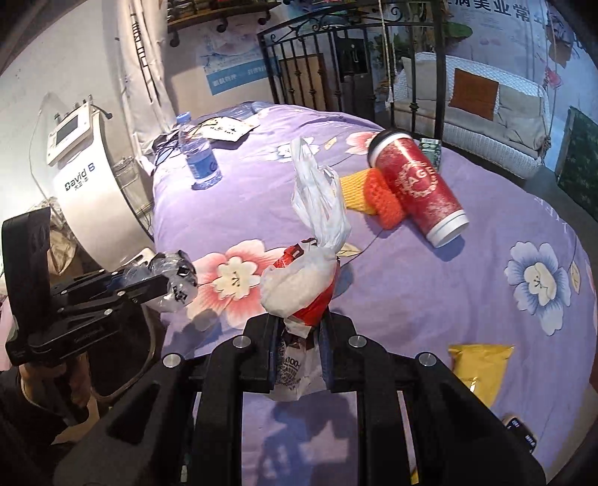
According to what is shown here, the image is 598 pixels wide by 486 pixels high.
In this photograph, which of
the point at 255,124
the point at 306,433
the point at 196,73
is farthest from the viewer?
the point at 196,73

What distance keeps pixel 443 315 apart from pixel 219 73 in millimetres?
1688

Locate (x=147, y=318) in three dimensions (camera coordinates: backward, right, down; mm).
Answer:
(-310, -256, 128)

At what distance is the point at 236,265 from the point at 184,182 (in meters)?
0.38

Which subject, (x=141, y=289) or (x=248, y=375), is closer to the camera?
(x=248, y=375)

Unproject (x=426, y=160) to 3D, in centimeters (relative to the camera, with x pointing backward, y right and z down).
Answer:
(-26.8, 17.4, -11.2)

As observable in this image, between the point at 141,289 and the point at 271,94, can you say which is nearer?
the point at 141,289

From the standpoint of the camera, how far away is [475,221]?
0.28 m

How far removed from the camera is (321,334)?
90mm

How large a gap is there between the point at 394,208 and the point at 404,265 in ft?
0.27

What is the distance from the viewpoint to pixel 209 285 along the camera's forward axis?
0.921 ft

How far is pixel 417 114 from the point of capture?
1.11m

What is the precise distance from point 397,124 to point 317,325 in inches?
60.92

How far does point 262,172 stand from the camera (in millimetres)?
501

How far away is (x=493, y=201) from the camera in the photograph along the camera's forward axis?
28.3 cm

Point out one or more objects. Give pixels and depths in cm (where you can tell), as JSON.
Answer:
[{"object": "orange foam net", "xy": [385, 201]}, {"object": "white machine", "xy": [93, 187]}, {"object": "red paper cup", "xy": [418, 187], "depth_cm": 26.1}, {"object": "yellow foam net", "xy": [355, 190]}, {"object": "knotted white plastic bag", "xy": [302, 276], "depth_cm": 9.7}, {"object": "yellow packet", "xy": [482, 366]}]

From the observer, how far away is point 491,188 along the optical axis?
0.30 m

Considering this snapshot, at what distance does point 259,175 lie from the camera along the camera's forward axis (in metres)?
0.49
